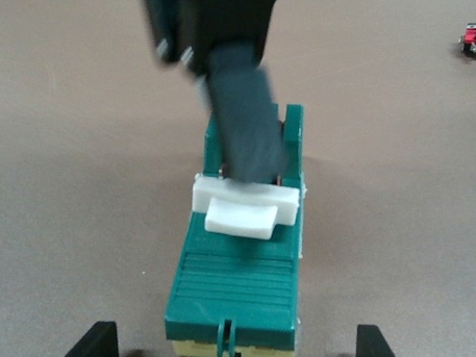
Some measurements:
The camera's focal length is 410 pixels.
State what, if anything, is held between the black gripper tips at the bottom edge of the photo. Nothing is held between the black tips, which are spread apart.
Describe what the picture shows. A teal, toy-like object with white pieces on top sits on a plain brownish-grey surface, with a blurry dark mechanical part above it, black gripper tips at the bottom corners and a small red object at the upper right edge.
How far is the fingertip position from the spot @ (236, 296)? About 39 mm
